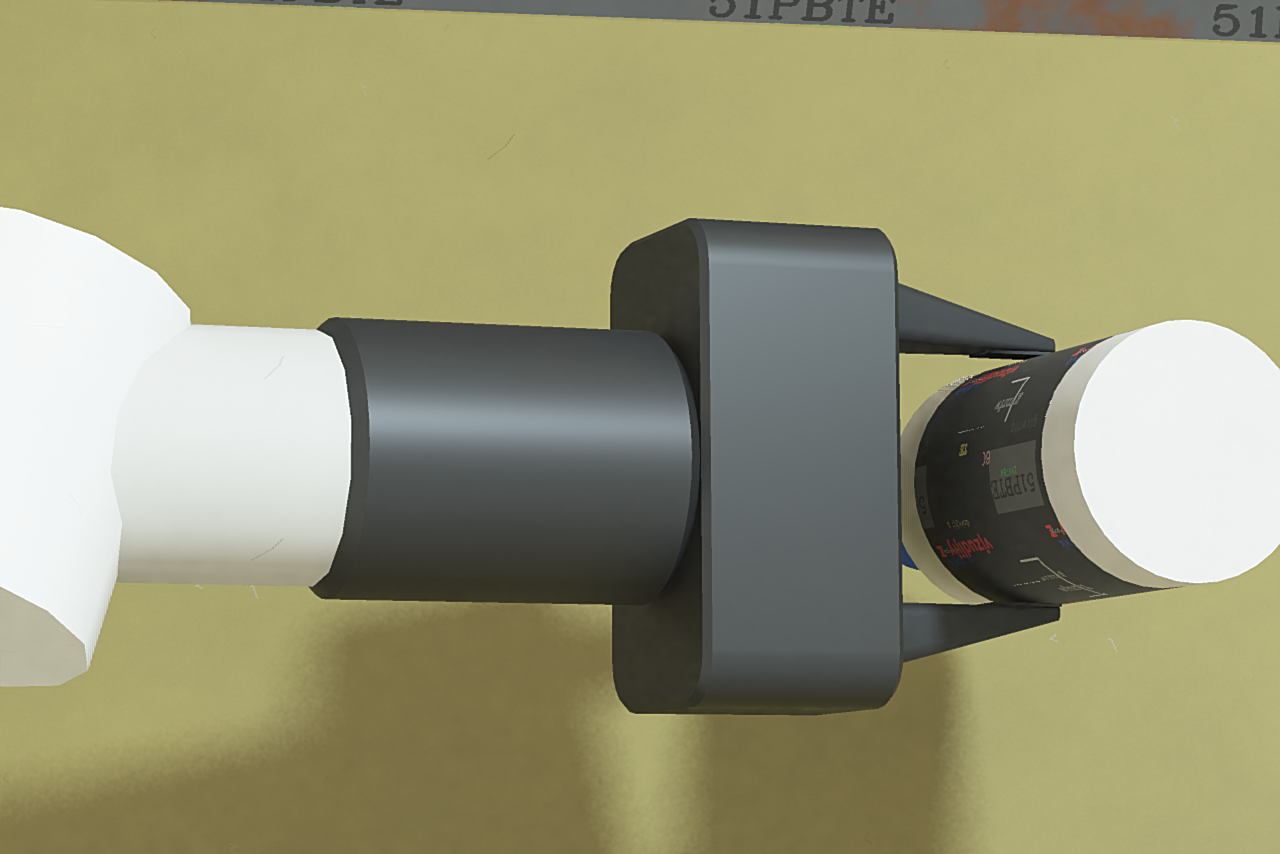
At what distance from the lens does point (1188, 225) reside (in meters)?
1.029

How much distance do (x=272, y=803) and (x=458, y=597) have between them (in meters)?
0.174

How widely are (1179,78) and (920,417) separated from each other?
18.5 cm

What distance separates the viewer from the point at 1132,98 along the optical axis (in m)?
1.047

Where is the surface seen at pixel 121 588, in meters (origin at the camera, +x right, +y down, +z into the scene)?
(-0.131, 0.041, 1.022)

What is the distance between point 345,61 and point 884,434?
285mm

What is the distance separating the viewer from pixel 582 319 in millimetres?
1039

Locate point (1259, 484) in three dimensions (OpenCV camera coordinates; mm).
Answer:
(128, 12, 837)

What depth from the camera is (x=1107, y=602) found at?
38.85 inches

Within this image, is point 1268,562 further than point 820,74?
No

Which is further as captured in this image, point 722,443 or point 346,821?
point 346,821

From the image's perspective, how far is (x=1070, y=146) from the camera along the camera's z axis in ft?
3.423

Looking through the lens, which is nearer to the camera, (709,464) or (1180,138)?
(709,464)

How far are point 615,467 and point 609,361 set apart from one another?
0.079ft

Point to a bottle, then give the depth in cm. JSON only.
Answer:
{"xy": [1097, 470], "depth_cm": 82.4}

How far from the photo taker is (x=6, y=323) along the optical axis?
78.4 centimetres

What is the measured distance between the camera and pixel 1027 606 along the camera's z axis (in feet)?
2.892

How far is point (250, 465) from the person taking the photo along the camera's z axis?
0.802 metres
